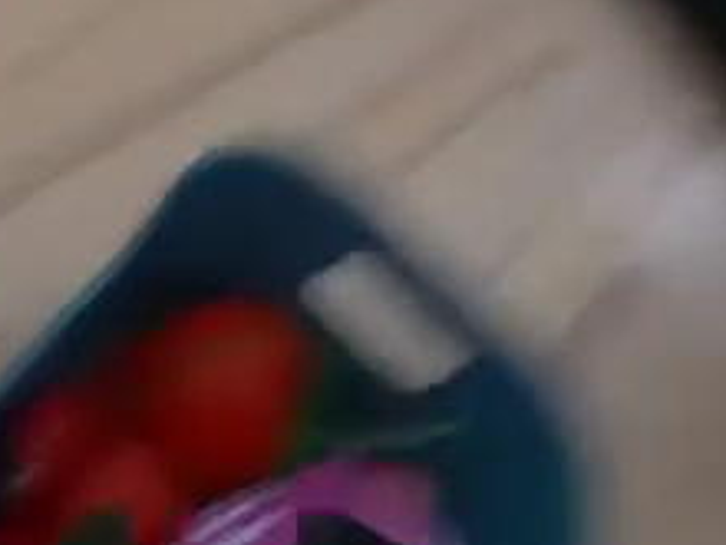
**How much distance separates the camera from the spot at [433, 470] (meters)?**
The spot at [433, 470] is at a depth of 0.222 m.

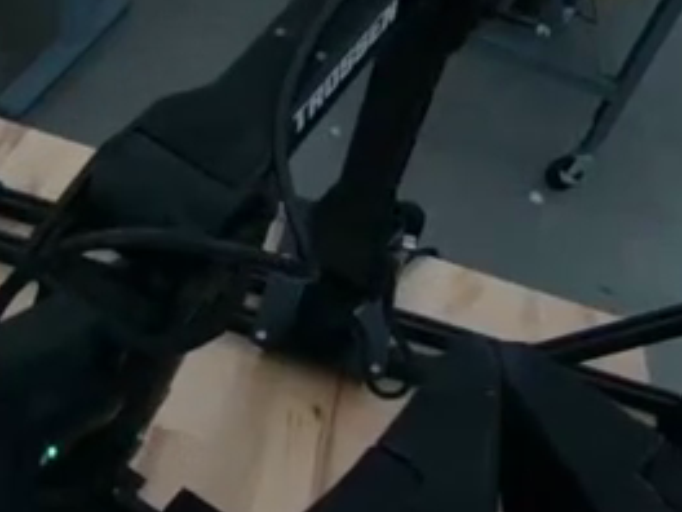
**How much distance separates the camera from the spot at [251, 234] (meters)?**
The spot at [251, 234] is at a depth of 0.374 m.

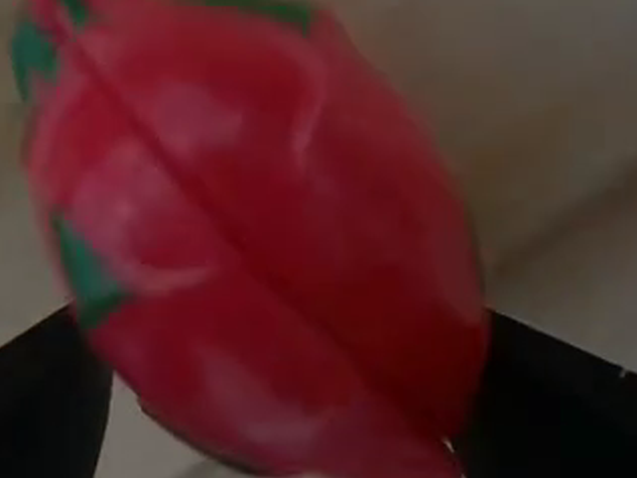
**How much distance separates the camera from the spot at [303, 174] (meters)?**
The spot at [303, 174] is at a depth of 0.069 m.

